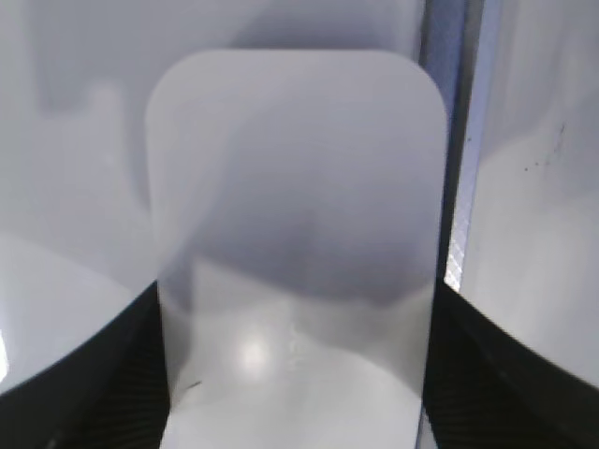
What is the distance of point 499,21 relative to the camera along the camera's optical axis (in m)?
0.122

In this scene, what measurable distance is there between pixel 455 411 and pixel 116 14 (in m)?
0.118

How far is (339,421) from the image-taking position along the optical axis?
11.6cm

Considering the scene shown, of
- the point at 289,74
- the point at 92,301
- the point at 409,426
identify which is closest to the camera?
the point at 289,74

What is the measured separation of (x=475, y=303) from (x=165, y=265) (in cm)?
10.9

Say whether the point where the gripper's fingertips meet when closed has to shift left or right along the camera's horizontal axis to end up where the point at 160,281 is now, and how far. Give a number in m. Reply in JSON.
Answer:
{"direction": "left", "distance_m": 0.030}

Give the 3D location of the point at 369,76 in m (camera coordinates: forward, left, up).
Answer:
(0.095, -0.014, 0.027)

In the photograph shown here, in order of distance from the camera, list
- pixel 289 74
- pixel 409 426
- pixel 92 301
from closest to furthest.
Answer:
pixel 289 74 < pixel 409 426 < pixel 92 301

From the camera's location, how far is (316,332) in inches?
4.24

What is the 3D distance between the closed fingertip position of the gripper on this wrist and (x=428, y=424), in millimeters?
70

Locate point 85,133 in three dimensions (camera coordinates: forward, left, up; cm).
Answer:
(12.4, 5.8, 2.0)

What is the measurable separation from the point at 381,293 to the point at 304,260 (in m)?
0.020

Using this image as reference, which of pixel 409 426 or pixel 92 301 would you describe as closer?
pixel 409 426

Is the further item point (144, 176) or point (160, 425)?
point (144, 176)

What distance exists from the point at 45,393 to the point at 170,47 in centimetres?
8.4

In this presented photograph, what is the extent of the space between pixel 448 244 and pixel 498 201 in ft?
0.076

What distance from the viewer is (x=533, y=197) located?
0.146 metres

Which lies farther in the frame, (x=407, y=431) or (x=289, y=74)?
(x=407, y=431)

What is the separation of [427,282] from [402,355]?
0.020 m

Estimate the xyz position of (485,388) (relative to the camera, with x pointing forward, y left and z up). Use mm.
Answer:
(75, -30, -29)

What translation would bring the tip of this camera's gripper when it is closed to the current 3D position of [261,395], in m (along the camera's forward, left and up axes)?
(-0.008, 0.009, -0.020)

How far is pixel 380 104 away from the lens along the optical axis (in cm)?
9.6

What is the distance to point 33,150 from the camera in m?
0.125

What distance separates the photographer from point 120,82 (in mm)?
120

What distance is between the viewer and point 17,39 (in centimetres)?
11.5

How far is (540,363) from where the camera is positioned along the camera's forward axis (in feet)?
0.256

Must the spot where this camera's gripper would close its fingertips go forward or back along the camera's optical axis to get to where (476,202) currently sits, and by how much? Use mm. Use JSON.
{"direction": "forward", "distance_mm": 24}
